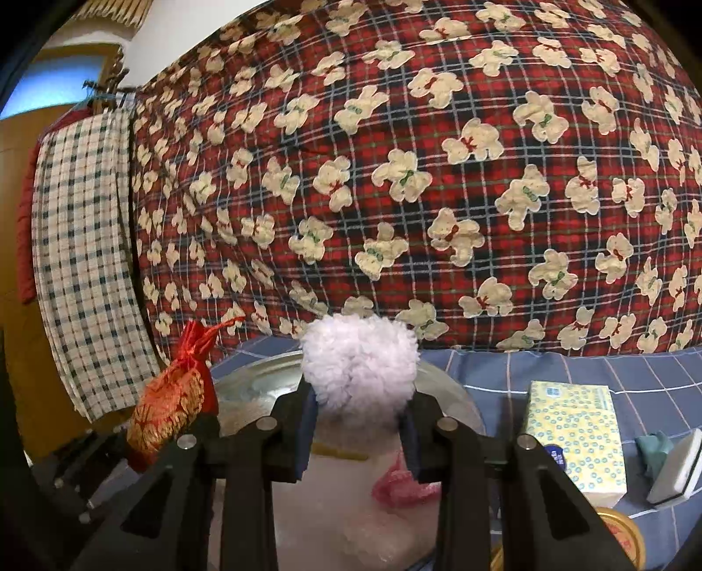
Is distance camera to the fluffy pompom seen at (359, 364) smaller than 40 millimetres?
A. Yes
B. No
B
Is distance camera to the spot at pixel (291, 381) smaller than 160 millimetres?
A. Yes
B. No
B
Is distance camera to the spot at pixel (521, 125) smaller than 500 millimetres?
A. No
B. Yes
B
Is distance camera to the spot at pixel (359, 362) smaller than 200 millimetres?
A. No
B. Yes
B
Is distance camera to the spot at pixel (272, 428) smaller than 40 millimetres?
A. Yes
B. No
B
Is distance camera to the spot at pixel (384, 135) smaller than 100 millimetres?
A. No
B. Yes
A
